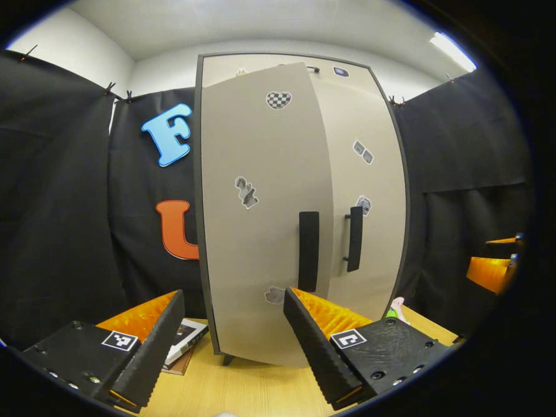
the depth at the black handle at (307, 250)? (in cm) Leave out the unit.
32.5
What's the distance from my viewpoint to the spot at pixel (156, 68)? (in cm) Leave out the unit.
100.0
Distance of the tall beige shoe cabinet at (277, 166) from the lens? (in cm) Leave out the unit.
34.2
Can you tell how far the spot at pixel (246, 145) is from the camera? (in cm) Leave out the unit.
35.4
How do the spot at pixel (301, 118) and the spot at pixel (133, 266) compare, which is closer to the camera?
spot at pixel (301, 118)
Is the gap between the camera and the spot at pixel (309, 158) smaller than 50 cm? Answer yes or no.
Yes
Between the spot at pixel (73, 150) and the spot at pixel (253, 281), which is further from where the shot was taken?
spot at pixel (73, 150)
